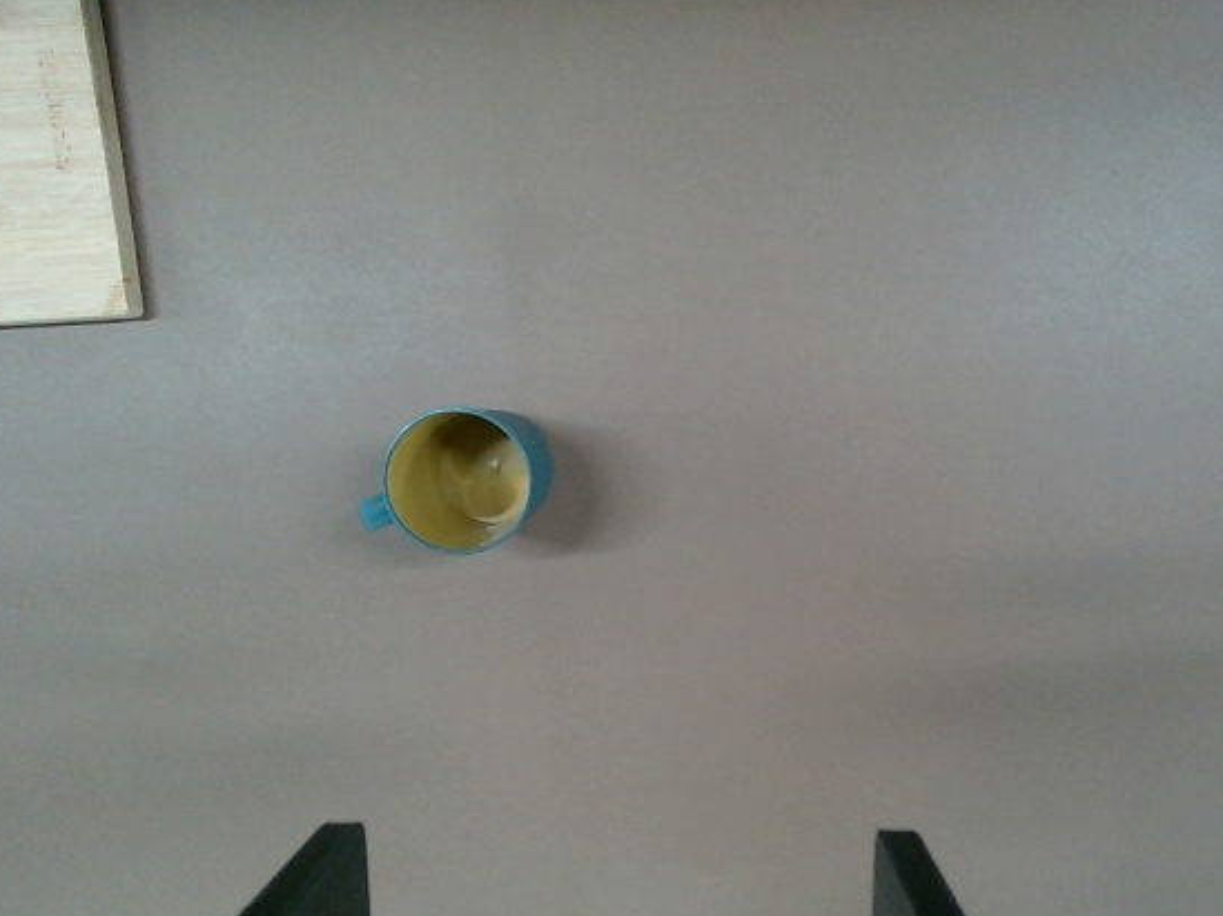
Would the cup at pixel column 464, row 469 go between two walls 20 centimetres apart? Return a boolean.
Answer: True
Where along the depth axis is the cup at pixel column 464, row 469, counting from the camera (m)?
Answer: 0.566 metres from the camera.
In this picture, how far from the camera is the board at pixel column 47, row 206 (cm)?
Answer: Looks like 53.3 centimetres.
